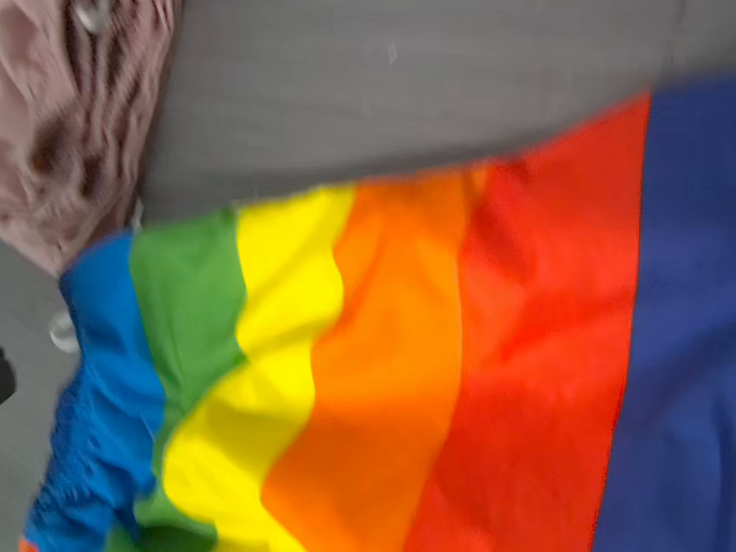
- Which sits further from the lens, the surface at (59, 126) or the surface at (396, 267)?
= surface at (59, 126)
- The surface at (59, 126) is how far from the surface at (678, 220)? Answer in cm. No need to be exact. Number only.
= 40
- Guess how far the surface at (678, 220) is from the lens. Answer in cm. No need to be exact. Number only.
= 19
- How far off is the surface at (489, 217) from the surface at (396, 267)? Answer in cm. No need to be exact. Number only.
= 4
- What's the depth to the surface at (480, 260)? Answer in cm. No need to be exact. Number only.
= 22
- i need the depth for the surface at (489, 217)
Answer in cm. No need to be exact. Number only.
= 22
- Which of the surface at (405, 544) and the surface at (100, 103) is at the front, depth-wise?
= surface at (405, 544)
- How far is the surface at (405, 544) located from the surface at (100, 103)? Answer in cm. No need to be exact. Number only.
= 34
